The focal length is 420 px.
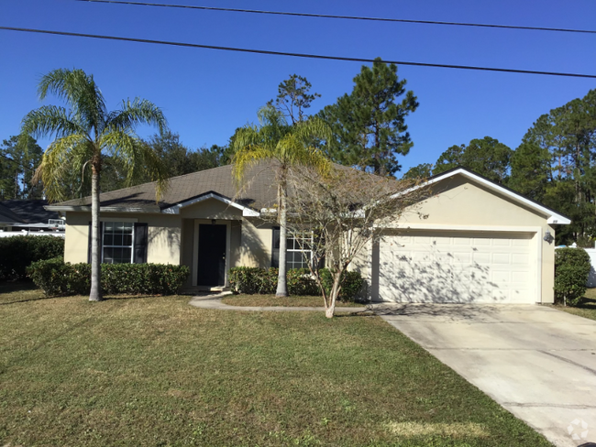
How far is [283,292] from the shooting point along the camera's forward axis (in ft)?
37.6

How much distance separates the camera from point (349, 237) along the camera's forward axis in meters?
9.17

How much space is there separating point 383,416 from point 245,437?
1570 mm

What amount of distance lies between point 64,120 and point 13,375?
704 centimetres

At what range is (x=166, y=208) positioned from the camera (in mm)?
12352

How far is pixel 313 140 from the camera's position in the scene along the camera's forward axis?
10.9 m

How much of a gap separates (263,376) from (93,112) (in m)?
8.32

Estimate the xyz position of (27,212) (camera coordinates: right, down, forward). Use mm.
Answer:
(-17883, -698, 27703)

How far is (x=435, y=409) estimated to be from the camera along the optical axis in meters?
4.88

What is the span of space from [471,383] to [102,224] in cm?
1123

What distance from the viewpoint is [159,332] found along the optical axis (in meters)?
7.92

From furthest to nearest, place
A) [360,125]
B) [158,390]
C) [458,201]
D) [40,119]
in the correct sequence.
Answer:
[360,125] → [458,201] → [40,119] → [158,390]

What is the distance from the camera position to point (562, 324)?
970 centimetres

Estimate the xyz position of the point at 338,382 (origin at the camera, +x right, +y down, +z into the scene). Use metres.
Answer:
(0.55, 2.14, 5.63)

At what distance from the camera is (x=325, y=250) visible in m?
8.98

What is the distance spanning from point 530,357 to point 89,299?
33.2 ft

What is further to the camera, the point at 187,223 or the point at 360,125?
the point at 360,125

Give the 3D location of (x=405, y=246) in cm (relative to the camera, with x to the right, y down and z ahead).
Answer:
(312, 68, 1212)

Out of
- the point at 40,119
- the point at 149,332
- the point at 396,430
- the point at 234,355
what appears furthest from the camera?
the point at 40,119

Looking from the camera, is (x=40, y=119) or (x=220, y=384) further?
(x=40, y=119)

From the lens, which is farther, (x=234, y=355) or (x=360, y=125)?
(x=360, y=125)

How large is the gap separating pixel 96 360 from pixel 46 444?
2429 millimetres

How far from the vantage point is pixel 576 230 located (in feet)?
97.3
